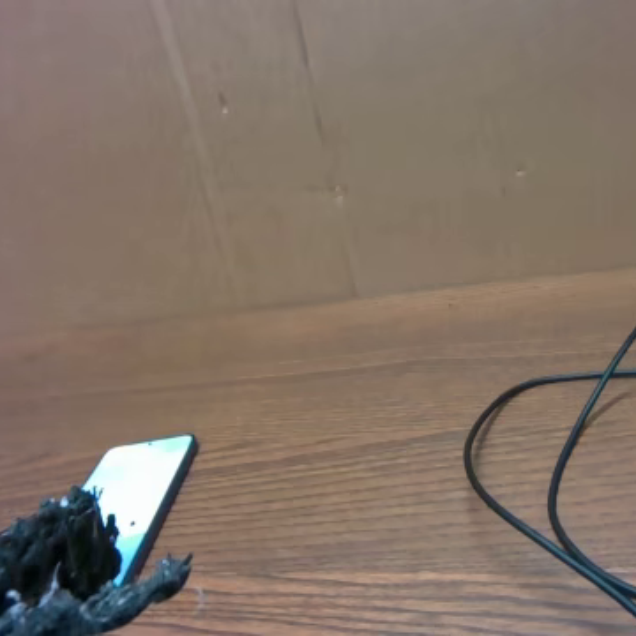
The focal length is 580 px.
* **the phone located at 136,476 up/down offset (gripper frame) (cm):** 20.5 down
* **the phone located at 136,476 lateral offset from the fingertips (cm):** 19.3 left
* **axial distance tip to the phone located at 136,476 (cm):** 25.4
